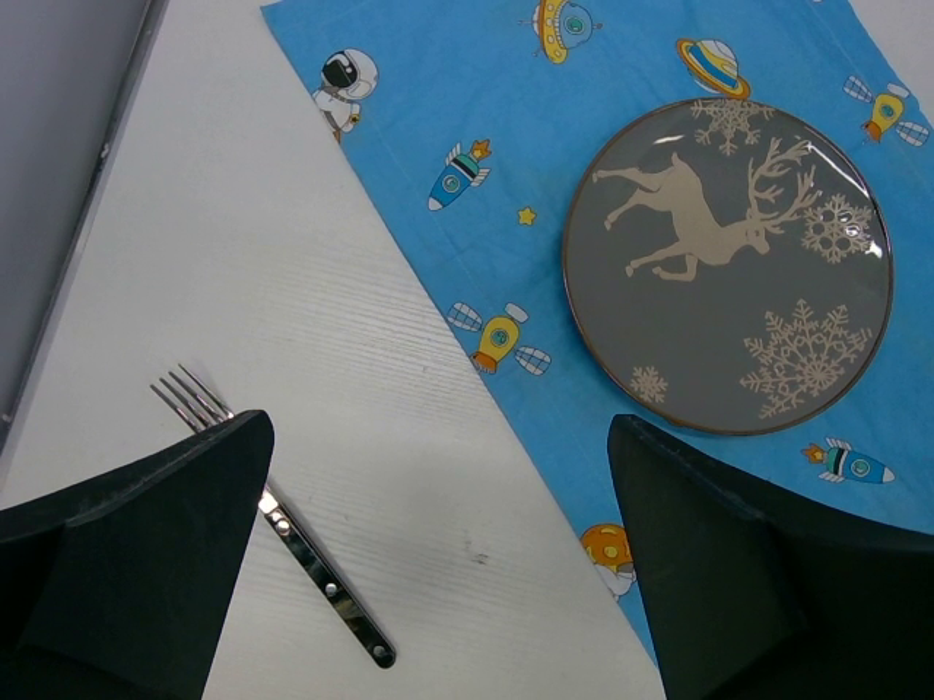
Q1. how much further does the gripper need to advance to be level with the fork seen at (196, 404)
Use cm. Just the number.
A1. 11.5

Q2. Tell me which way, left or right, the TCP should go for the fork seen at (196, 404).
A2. left

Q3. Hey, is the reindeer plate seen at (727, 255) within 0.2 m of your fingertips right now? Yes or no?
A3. No

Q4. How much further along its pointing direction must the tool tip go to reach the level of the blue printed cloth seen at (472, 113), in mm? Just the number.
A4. 274

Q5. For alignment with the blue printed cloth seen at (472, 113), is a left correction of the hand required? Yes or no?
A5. No

